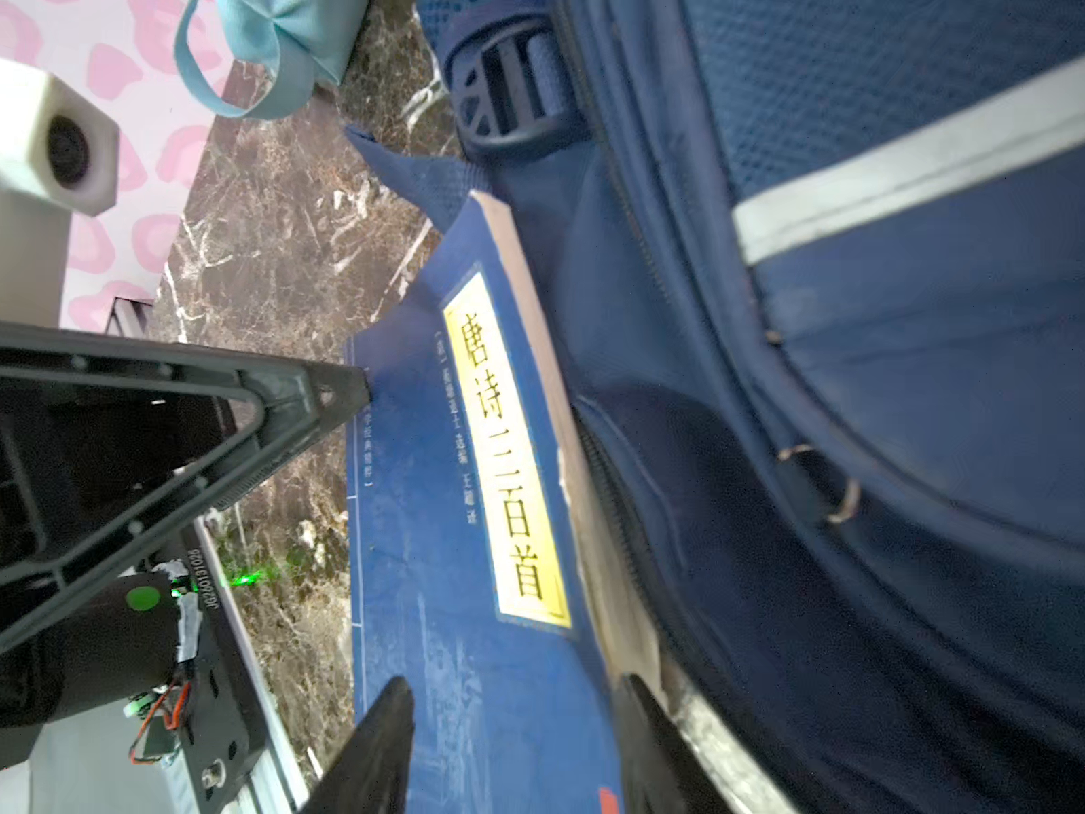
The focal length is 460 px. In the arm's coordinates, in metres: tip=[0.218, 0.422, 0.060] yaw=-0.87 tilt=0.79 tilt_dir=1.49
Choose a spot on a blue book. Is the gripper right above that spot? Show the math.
Blue book: at (470, 617)
Where the gripper would land: (570, 621)
Gap right in the image ≈ -0.042 m
Gap up in the image ≈ -0.011 m
Image right, in the arm's axes = (cos(yaw), sin(yaw)) = (cos(-0.87), sin(-0.87)) = (0.645, -0.764)
Image up, in the arm's axes = (-sin(yaw), cos(yaw)) = (0.764, 0.645)
Move = gap right · image right + gap up · image up = -0.042 · (0.645, -0.764) + (-0.011) · (0.764, 0.645) = (-0.035, 0.025) m
Goal = tip + move = (0.218, 0.422) + (-0.035, 0.025) = (0.183, 0.447) m
Length of the move = √((-0.035)² + 0.025²) = 0.043 m
Lined up (within 0.02 m)? 0.043 ≥ 0.02, so no
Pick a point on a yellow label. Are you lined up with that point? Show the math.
Yellow label: at (525, 561)
Where the gripper would land: (570, 621)
Gap right in the image ≈ -0.016 m
Gap up in the image ≈ 0.011 m
Image right, in the arm's axes = (cos(yaw), sin(yaw)) = (cos(-0.87), sin(-0.87)) = (0.645, -0.764)
Image up, in the arm's axes = (-sin(yaw), cos(yaw)) = (0.764, 0.645)
Move = gap right · image right + gap up · image up = -0.016 · (0.645, -0.764) + 0.011 · (0.764, 0.645) = (-0.002, 0.019) m
Goal = tip + move = (0.218, 0.422) + (-0.002, 0.019) = (0.216, 0.441) m
Length of the move = √((-0.002)² + 0.019²) = 0.019 m
Lined up (within 0.02 m)? 0.019 < 0.02, so yes
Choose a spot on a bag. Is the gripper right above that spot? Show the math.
Bag: at (285, 34)
Where the gripper would land: (570, 621)
Gap right in the image ≈ -0.142 m
Gap up in the image ≈ 0.218 m
Image right, in the arm's axes = (cos(yaw), sin(yaw)) = (cos(-0.87), sin(-0.87)) = (0.645, -0.764)
Image up, in the arm's axes = (-sin(yaw), cos(yaw)) = (0.764, 0.645)
Move = gap right · image right + gap up · image up = -0.142 · (0.645, -0.764) + 0.218 · (0.764, 0.645) = (0.075, 0.249) m
Goal = tip + move = (0.218, 0.422) + (0.075, 0.249) = (0.293, 0.671) m
Length of the move = √(0.075² + 0.249²) = 0.260 m
Lined up (within 0.02 m)? 0.260 ≥ 0.02, so no
